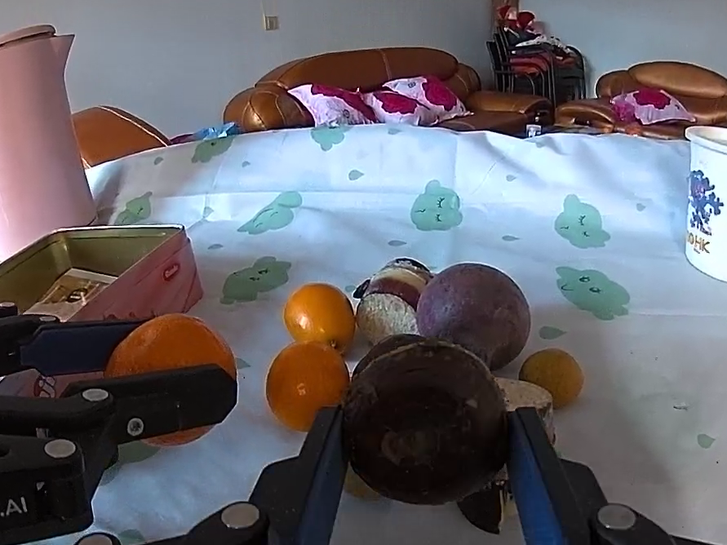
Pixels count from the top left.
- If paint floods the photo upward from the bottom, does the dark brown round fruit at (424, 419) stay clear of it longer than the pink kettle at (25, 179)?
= no
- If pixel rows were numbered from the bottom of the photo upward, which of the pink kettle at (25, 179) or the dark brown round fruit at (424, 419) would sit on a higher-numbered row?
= the pink kettle
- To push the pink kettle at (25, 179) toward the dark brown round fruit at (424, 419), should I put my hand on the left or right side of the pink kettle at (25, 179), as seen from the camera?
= left
